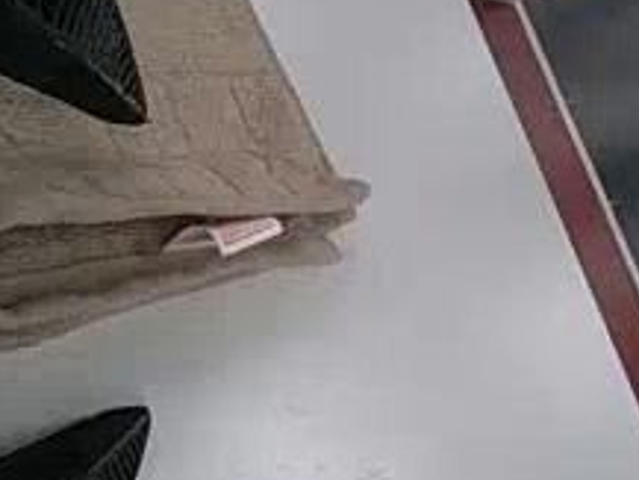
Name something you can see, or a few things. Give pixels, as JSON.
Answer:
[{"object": "small white tag", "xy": [245, 231]}, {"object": "towel", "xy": [201, 89]}]

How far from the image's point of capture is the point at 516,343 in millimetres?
346

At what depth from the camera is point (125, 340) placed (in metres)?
0.211

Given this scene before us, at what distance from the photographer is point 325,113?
31.2 centimetres

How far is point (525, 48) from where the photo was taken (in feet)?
9.452

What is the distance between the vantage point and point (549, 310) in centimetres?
38.1

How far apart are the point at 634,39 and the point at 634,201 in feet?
5.847

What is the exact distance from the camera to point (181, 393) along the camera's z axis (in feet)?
0.700

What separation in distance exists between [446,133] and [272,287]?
0.571ft

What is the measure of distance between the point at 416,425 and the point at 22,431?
15.5 cm

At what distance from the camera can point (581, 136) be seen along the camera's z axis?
298.5 cm

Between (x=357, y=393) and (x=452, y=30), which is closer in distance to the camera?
(x=357, y=393)

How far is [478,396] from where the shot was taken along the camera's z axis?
1.010 ft

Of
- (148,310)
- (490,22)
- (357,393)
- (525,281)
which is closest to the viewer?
(148,310)

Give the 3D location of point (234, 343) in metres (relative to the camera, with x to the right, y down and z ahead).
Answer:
(-0.030, 0.037, 0.233)

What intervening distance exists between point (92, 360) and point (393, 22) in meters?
0.270

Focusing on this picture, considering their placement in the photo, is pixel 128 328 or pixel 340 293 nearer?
pixel 128 328

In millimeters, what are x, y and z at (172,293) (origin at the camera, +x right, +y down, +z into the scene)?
(-49, 18, 221)
